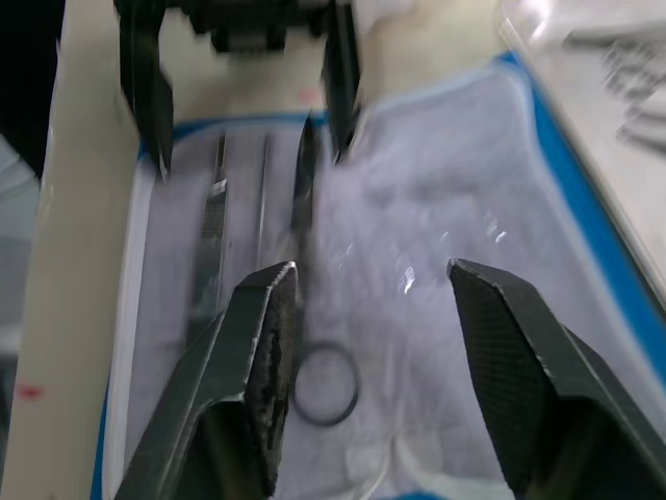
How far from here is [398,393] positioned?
0.134 meters

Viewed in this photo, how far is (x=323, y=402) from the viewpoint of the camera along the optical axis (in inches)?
5.25

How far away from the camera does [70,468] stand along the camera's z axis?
12.8cm

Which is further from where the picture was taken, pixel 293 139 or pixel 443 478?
pixel 293 139

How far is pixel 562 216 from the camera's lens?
160mm

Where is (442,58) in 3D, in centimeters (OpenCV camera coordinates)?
(5.7, -9.9, 21.5)

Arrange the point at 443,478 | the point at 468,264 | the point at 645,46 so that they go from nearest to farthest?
the point at 468,264 → the point at 443,478 → the point at 645,46

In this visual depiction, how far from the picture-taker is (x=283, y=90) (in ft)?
0.669

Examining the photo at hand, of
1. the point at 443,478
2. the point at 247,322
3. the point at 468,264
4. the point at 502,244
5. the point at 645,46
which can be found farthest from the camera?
the point at 645,46

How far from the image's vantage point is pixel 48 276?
15.9 centimetres

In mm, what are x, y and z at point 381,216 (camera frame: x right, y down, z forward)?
(19, -12, 162)

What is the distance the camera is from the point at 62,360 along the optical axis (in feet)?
0.471

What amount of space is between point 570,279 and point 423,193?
63 millimetres

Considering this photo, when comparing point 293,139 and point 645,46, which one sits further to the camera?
point 645,46

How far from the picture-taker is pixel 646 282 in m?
0.154

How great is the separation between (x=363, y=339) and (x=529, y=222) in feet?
0.259

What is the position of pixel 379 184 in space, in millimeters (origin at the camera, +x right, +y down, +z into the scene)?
(18, -26, 169)

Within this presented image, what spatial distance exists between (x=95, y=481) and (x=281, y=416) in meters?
0.093

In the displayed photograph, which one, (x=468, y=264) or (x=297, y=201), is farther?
(x=297, y=201)

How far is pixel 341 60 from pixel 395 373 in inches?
5.07

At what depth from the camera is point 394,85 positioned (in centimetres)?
20.4

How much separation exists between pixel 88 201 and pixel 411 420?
158 millimetres

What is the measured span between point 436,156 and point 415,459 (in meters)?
0.115
